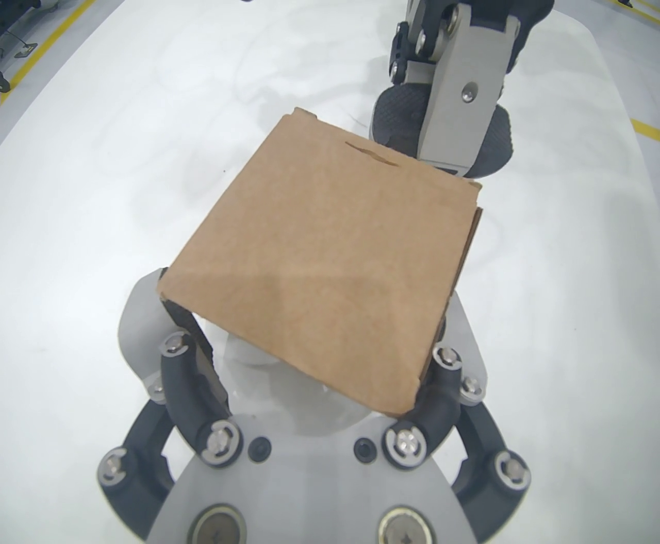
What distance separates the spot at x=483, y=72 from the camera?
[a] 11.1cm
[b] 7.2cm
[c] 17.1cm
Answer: b
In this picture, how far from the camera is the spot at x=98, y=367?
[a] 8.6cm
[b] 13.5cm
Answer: b
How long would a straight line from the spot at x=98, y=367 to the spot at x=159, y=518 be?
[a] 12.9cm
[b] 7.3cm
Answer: a
